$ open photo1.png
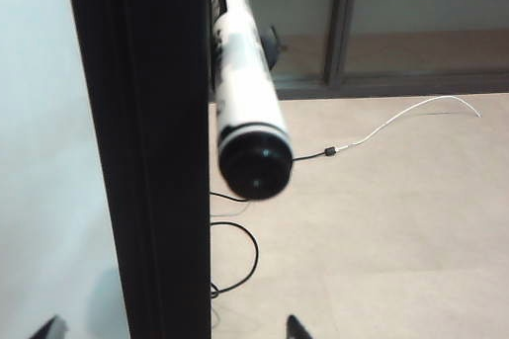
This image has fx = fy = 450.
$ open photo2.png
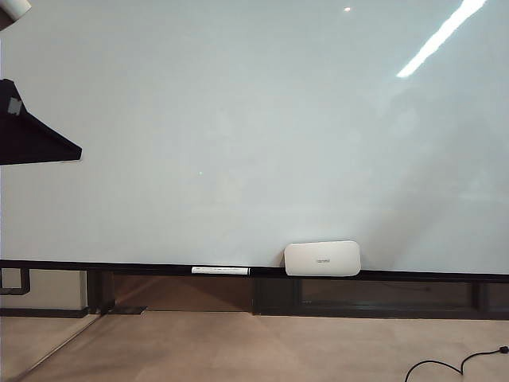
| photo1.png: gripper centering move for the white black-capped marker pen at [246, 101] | 14 millimetres right / 40 millimetres up |
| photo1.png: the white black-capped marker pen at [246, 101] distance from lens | 96 millimetres |
